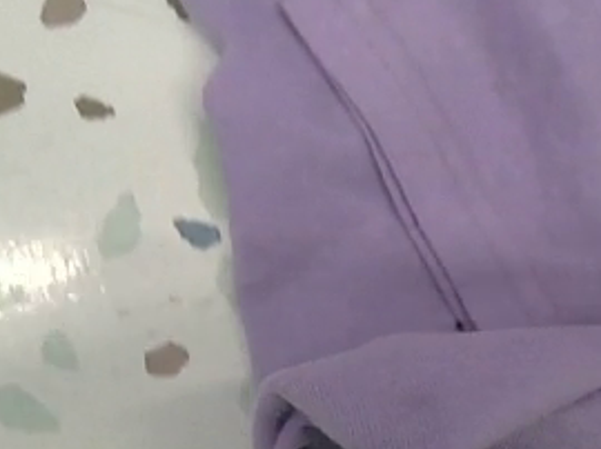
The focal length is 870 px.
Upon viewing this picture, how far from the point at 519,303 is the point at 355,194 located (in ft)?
0.162

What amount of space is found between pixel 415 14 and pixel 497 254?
0.063 m

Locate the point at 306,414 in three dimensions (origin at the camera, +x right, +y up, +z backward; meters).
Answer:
(0.001, -0.030, -0.139)

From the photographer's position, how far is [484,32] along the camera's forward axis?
21.8cm

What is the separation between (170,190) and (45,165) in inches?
1.13

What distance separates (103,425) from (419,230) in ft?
0.293

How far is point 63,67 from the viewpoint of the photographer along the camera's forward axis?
22.3 cm

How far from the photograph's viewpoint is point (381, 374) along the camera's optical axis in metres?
0.141

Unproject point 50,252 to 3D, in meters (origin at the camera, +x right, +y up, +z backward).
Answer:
(-0.058, -0.007, -0.219)

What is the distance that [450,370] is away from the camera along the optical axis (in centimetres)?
14.4

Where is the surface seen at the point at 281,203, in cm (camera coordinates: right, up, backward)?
(-0.4, 0.5, -21.6)

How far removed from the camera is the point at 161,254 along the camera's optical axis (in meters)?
0.220

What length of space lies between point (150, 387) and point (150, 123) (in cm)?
6.4

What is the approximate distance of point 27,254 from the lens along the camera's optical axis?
0.718ft

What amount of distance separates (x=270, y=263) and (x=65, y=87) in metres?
0.063

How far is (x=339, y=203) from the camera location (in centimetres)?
21.6

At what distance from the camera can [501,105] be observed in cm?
21.7

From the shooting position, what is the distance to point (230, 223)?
0.217 m
